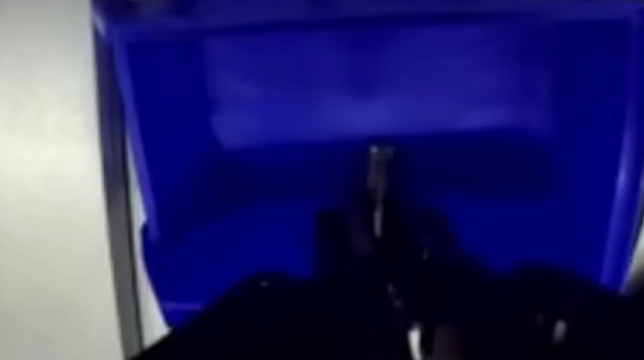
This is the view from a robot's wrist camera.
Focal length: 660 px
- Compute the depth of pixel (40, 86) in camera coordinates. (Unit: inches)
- 9.4 inches or so.
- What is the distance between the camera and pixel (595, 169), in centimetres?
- 20.5 centimetres.
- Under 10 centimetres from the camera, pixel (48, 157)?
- no
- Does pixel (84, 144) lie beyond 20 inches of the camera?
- no
